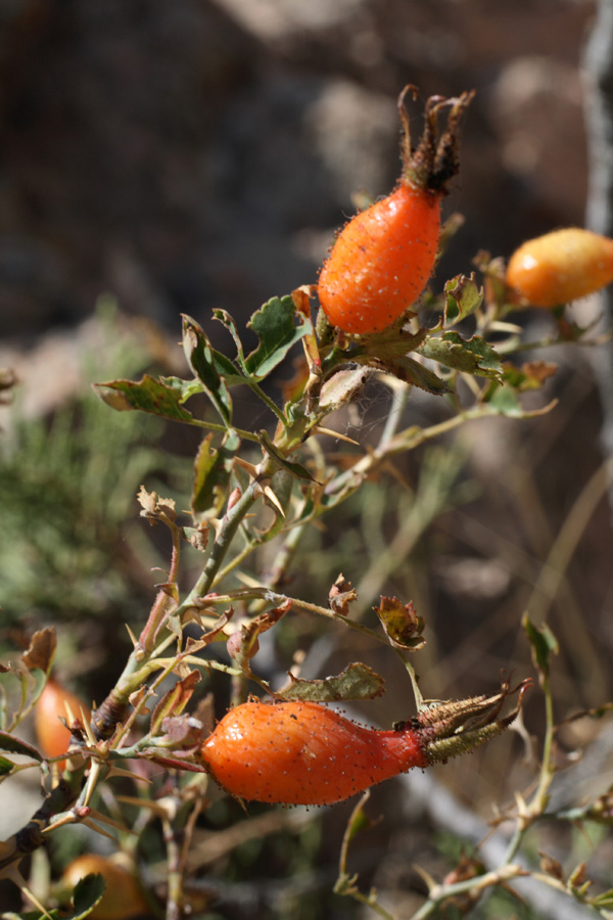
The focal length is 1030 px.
Please report the distance between the lens and the dried calyx crown seen at (x=466, y=722).
A: 0.087 meters
B: 0.044 meters
C: 0.023 meters
D: 0.011 meters
A
At what distance from the camera does the green leaf seen at (x=205, y=367) appear?
A: 0.226 meters
B: 0.087 meters
C: 0.140 meters
D: 0.366 meters
B
From the camera, how far is point (x=432, y=176)?
A: 0.088 meters
B: 0.307 meters
C: 0.202 meters
D: 0.134 meters
A
What depth does the camera see point (x=324, y=721) at?
A: 0.187 meters
B: 0.407 meters
C: 0.086 meters
C
How far from the camera would you say point (x=444, y=349) is?
A: 0.120 meters
B: 0.083 meters
B
What's the range from the camera to point (x=397, y=264)?
A: 0.036 meters
B: 0.023 meters
C: 0.055 meters
D: 0.085 meters
D
What's the distance between the dried calyx crown seen at (x=466, y=722) and the green leaf seen at (x=205, y=367)?
A: 0.073 meters
B: 0.019 meters
C: 0.037 meters
C
